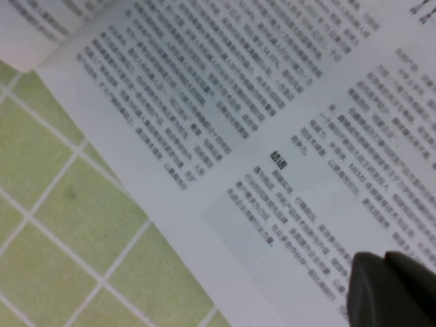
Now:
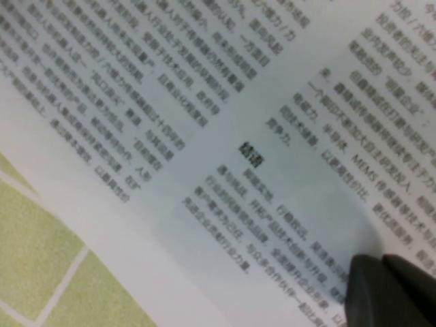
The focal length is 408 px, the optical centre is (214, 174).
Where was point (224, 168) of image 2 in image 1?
[258, 169]
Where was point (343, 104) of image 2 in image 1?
[343, 129]
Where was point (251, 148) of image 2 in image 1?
[279, 155]
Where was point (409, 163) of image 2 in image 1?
[387, 171]
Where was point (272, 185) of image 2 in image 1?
[292, 182]
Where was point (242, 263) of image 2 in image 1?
[268, 238]
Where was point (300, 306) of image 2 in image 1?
[309, 272]
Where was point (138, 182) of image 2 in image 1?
[195, 176]
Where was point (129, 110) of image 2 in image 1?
[193, 124]
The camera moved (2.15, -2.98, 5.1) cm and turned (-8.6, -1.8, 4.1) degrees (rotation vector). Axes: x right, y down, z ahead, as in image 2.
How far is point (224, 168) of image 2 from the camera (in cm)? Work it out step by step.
In image 1: (258, 169)
Lens distortion: small
Without the rotation = (258, 169) rotated by (8.6, 1.8, -4.1) degrees = (269, 103)
Parallax in y = 103 - 168 = -65 px
Pixels from centre = 103 - 174 = -71 px
Depth = (focal length * move down - pixels from centre * move ahead) / parallax = (408 * (-2.98) - (-71) * 5.1) / (-65) = (-1215.84 - (-362.1)) / (-65) = -853.74 / (-65) = 13.1 cm
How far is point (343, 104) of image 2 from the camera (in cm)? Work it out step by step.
In image 1: (343, 129)
Lens distortion: small
Without the rotation = (343, 129) rotated by (8.6, 1.8, -4.1) degrees = (355, 55)
Parallax in y = 55 - 104 = -49 px
Pixels from centre = 55 - 174 = -119 px
Depth = (focal length * move down - pixels from centre * move ahead) / parallax = (408 * (-2.98) - (-119) * 5.1) / (-49) = (-1215.84 - (-606.9)) / (-49) = -608.94 / (-49) = 12.4 cm
